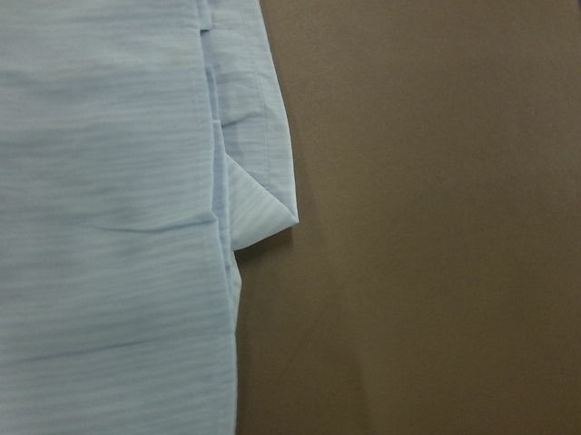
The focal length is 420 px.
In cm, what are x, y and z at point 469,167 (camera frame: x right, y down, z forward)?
(10.3, -2.8, 24.3)

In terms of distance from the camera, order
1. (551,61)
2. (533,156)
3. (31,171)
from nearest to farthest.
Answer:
(31,171) < (533,156) < (551,61)

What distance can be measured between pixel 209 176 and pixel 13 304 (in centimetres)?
10.8

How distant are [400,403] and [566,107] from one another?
0.682ft

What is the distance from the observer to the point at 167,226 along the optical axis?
209mm

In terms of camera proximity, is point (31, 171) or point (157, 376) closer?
point (157, 376)

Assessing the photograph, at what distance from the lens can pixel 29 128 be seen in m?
0.222

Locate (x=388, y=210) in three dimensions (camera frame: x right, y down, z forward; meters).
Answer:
(0.053, -0.003, 0.230)

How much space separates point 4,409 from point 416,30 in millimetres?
299

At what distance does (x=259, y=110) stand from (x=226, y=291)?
0.104 m

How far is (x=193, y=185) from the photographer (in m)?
0.219

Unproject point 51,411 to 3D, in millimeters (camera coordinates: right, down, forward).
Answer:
(-105, 86, 183)

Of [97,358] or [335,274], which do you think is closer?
[97,358]

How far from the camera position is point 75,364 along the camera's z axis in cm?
18.9

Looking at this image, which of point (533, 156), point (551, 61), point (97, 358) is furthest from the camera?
point (551, 61)

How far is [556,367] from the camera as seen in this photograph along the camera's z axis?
0.216 meters

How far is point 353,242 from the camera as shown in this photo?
22.3 centimetres

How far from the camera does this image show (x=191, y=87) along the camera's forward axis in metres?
0.237

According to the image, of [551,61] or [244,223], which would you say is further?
[551,61]

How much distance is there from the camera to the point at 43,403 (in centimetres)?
18.3

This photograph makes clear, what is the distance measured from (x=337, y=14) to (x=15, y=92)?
0.191m

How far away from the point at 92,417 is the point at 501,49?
309mm

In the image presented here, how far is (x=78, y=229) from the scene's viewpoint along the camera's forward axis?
20.5 centimetres
